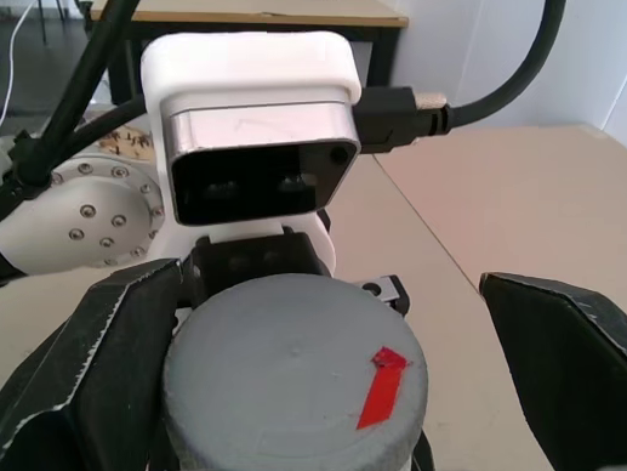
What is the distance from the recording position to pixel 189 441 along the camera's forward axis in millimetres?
77

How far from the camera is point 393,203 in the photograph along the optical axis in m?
0.54

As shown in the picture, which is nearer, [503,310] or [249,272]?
[503,310]

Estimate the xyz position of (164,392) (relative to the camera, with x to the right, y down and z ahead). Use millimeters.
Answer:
(-26, 28, 83)

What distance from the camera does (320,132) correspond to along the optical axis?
100mm

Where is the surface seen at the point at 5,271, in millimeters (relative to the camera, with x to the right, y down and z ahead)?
(-138, 16, 208)

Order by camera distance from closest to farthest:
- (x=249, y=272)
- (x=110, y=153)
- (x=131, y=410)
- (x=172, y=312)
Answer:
(x=131, y=410) < (x=172, y=312) < (x=249, y=272) < (x=110, y=153)

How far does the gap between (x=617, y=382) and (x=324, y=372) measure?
0.147ft

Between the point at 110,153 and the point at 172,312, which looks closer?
the point at 172,312

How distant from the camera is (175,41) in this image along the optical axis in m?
0.10

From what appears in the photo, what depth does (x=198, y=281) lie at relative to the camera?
133 mm

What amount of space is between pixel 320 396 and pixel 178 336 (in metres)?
0.03

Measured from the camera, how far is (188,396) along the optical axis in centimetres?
8.2

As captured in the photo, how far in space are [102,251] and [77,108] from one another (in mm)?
114

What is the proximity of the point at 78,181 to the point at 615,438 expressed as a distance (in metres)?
0.19

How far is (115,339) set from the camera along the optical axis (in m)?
0.07

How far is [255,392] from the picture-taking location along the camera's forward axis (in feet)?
0.27
